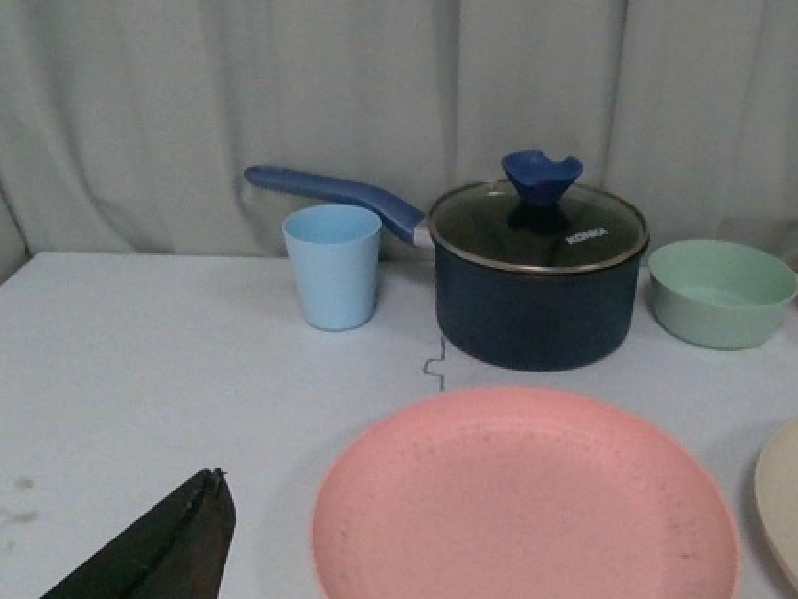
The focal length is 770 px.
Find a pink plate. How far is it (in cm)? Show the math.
Position in the image: (528, 553)
Edge pixels: (313, 553), (739, 553)
Apparent size = 739 − 313 = 426 px
Real size ≈ 21.8 cm
Depth = focal length × real size ÷ apparent size = 770 × 21.8 ÷ 426 = 39.4 cm
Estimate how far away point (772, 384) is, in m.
0.571
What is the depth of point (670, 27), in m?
0.573
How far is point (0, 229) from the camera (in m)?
0.678
